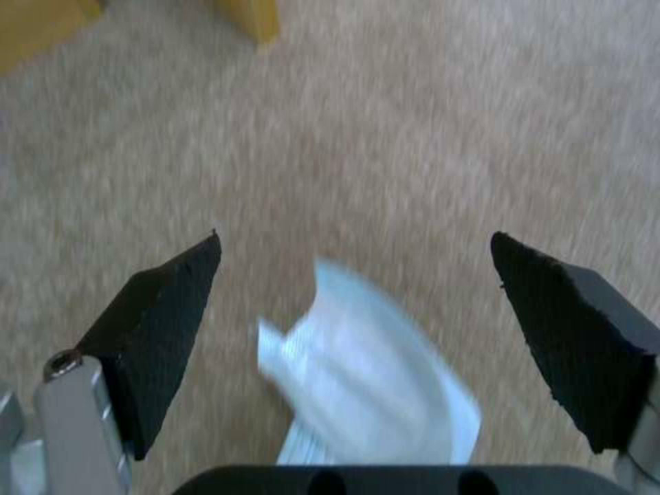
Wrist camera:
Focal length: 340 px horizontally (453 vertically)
the spot at x=612, y=269 distance from lens ... 190 millimetres
the spot at x=104, y=298 to the spot at x=570, y=337 dist ... 237 millimetres
range the spot at x=573, y=379 to the spot at x=219, y=435 ... 155 millimetres
the spot at x=128, y=371 range from camera ... 72 millimetres
Distance (the spot at x=235, y=267, the spot at x=128, y=371) ... 139 millimetres
farther from camera (the spot at x=573, y=379 vs the spot at x=235, y=267) ... the spot at x=235, y=267
the spot at x=104, y=298 camera range ... 209 millimetres
range to the spot at x=570, y=337 ... 87 millimetres
